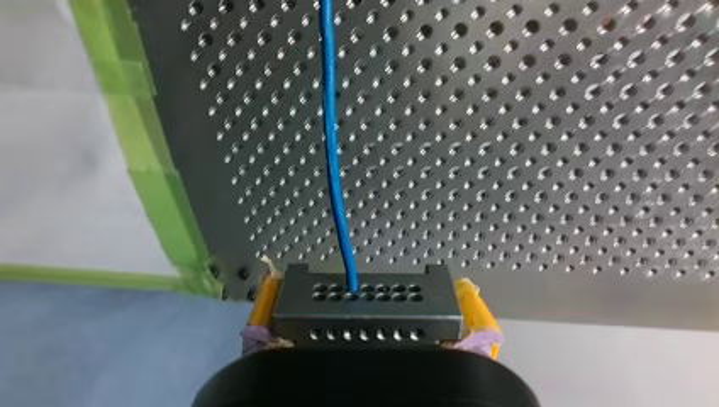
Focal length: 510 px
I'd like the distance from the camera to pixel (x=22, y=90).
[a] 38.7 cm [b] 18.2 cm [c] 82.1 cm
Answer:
a
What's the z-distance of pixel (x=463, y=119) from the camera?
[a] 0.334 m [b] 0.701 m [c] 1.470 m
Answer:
a
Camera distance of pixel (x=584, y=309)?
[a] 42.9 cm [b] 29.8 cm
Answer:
a
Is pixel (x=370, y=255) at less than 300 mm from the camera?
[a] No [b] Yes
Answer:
a
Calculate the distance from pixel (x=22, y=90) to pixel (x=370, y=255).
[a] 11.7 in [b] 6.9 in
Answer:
a
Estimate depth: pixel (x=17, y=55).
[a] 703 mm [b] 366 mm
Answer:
b
